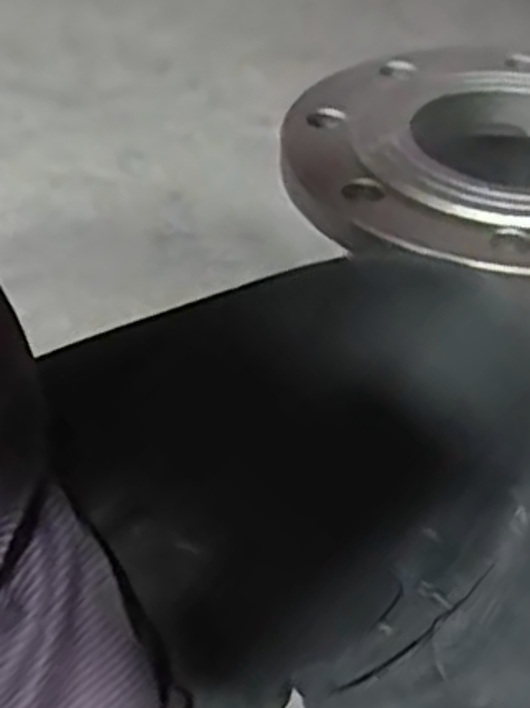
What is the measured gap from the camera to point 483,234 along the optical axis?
0.40 metres

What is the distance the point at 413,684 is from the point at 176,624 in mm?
77

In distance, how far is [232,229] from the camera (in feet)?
4.06

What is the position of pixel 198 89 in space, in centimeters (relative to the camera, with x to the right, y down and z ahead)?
(-9.6, -38.6, 150.9)

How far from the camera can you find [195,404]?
28.1 centimetres

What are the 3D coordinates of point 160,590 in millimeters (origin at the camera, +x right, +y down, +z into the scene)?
(-31, 69, 277)

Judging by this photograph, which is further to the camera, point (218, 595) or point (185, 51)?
point (185, 51)

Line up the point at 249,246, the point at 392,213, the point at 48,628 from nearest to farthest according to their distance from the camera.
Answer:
1. the point at 48,628
2. the point at 392,213
3. the point at 249,246

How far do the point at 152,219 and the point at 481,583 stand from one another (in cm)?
100.0

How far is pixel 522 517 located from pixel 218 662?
0.324 ft

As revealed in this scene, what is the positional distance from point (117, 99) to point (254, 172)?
1.175 feet

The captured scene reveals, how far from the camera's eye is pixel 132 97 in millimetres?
1557

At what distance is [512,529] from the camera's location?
0.26m

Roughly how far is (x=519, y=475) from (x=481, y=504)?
13mm

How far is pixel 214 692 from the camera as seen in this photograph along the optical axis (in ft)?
0.93

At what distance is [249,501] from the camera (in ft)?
0.89

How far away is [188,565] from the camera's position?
0.27 meters

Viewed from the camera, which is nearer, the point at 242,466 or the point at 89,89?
the point at 242,466

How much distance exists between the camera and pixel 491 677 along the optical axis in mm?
288

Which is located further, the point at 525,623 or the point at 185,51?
the point at 185,51

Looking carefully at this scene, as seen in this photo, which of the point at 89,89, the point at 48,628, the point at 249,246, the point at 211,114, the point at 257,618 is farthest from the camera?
the point at 89,89

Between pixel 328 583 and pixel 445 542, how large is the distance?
0.04 metres

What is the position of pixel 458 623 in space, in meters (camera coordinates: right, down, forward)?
(0.056, 0.078, 0.270)
